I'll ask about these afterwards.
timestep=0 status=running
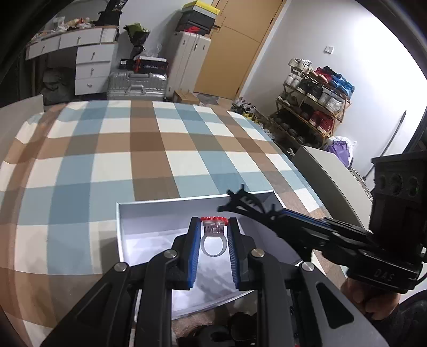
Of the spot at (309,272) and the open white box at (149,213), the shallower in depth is the spot at (309,272).
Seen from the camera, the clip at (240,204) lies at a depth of 130 millimetres.
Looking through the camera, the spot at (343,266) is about 236 millimetres away.
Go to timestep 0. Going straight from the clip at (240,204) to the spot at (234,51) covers 2303 millimetres.
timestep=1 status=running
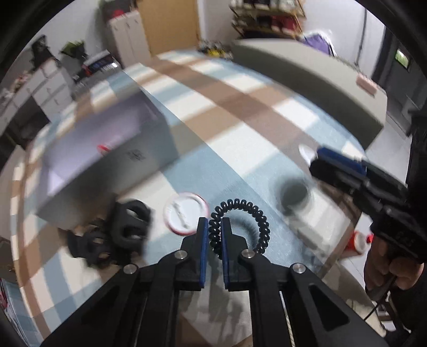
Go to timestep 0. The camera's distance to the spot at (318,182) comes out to 407 millimetres.
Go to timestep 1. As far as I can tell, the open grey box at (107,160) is 126 millimetres from the camera.
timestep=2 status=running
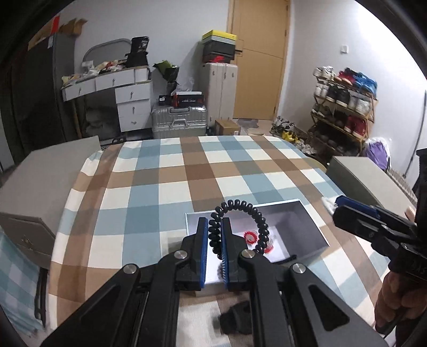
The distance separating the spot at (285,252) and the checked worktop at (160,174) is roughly 311 millimetres.
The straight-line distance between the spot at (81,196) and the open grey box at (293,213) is 443 millimetres.
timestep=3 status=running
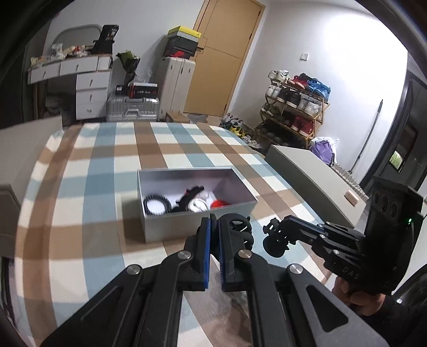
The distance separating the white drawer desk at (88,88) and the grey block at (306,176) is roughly 1751 millimetres.
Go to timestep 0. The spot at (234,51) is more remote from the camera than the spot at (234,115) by 1091 millimetres.
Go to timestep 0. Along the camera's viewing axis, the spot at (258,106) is 2025 millimetres out.
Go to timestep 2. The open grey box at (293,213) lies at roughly 253 millimetres from the camera.
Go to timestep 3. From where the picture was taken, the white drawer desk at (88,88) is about 979 millimetres away.
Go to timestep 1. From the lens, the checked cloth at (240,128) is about 212 millimetres away.
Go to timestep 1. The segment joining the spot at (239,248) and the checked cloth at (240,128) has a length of 168 millimetres.
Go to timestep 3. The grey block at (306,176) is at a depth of 473 millimetres.
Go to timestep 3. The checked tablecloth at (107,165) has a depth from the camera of 315 millimetres.
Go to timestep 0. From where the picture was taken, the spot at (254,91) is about 2038 millimetres away.
